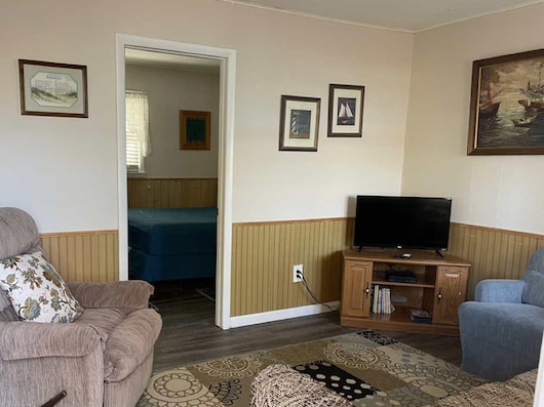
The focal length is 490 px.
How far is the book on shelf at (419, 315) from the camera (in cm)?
403.1
